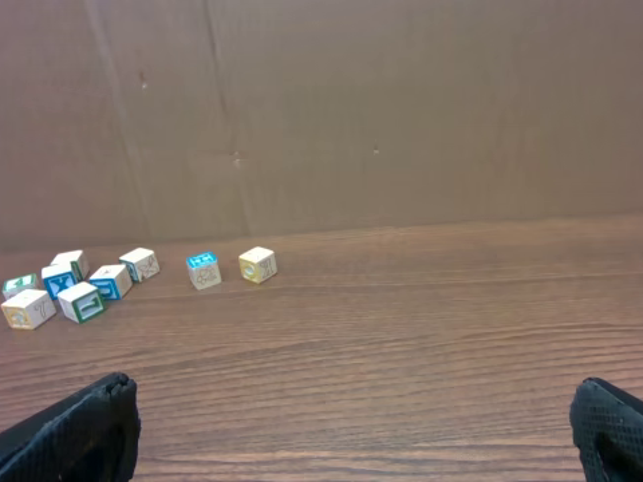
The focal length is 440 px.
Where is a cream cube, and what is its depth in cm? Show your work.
Location: (30, 308)
Edge pixels: (20, 293), (38, 326)
Size in pixels = √((38 - 20)² + (326 - 293)²) = 38 px
Real size ≈ 4.1 cm
Depth = focal length × real size / size in pixels = 440 × 4.1 / 38 = 47.5 cm
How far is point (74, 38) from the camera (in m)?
0.536
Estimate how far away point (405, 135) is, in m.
0.587
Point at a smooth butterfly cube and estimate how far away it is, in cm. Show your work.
Location: (81, 300)
Edge pixels: (74, 285), (89, 319)
Size in pixels = √((89 - 74)² + (319 - 285)²) = 37 px
Real size ≈ 4.0 cm
Depth = focal length × real size / size in pixels = 440 × 4.0 / 37 = 47.6 cm
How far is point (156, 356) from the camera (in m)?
0.402
